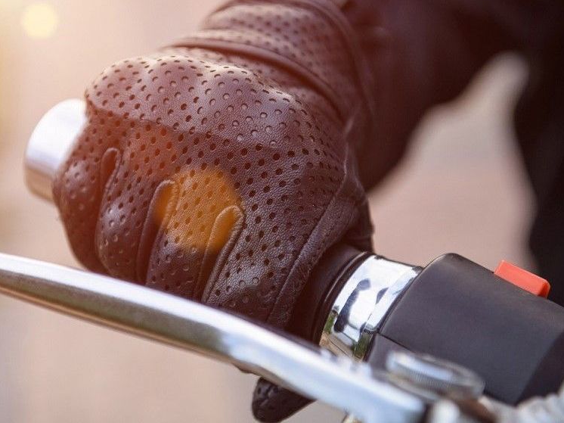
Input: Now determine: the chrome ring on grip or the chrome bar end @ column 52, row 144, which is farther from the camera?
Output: The chrome bar end.
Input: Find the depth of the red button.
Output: 33cm.
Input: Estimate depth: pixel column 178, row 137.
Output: 36cm.
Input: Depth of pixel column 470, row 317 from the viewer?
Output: 32cm.
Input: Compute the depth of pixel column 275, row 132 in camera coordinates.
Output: 35cm.
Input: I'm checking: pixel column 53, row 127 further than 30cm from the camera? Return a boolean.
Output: True
